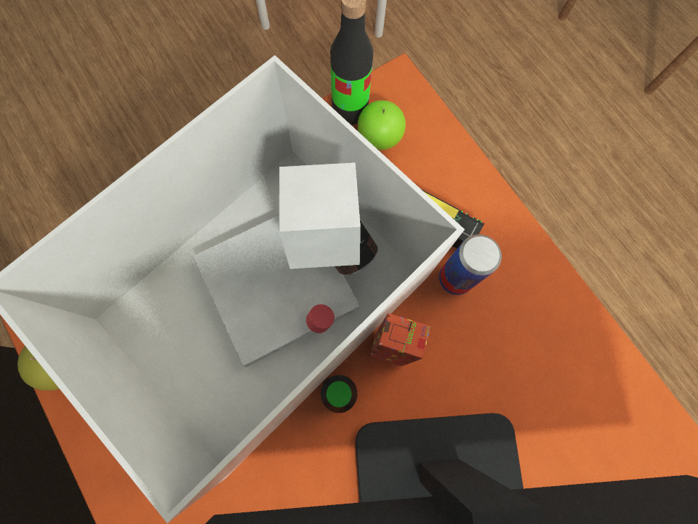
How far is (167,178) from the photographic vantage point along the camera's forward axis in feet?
1.85

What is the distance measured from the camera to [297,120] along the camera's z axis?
2.089ft

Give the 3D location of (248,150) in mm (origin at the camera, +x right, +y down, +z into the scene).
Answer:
(-140, -155, 655)

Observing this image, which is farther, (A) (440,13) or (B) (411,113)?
(A) (440,13)

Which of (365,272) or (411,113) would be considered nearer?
(365,272)

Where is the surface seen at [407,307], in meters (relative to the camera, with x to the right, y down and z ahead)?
(0.087, 0.067, 0.701)

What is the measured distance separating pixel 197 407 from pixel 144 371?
0.303ft

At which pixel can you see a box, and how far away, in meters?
(267, 291), 0.673 meters

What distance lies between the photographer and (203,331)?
0.68m

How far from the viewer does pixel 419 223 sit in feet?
1.86

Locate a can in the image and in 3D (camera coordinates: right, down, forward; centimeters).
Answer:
[470, 264], at (15.0, 0.3, 58.0)

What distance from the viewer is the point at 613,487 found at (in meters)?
0.53

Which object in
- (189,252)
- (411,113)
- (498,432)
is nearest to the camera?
(498,432)

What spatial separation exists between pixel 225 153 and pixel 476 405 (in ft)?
1.60

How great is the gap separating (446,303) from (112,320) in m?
0.49

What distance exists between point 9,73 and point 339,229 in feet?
5.28

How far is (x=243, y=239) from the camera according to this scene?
2.273ft

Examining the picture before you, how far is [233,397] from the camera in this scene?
0.66 metres

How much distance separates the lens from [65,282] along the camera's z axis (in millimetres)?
565
